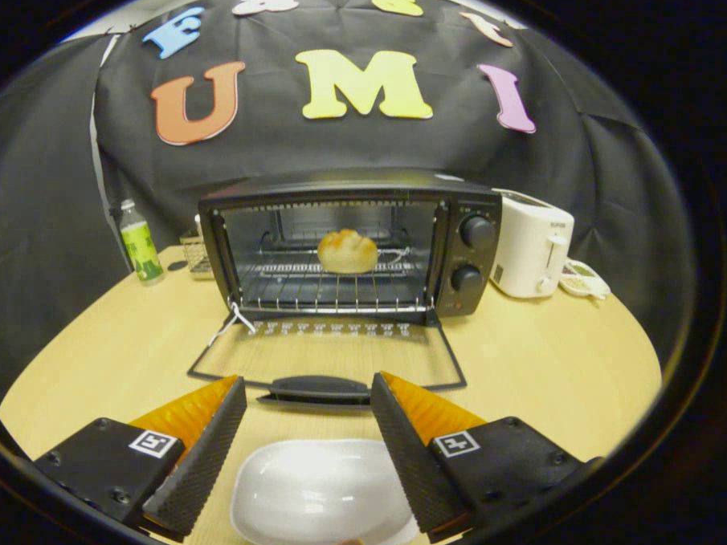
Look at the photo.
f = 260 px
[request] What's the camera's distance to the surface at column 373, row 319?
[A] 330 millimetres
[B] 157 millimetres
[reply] A
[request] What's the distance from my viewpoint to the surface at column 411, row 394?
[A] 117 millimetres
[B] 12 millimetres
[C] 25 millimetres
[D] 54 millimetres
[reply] A
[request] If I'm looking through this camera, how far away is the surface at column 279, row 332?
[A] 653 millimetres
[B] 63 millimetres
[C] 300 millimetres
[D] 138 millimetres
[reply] C
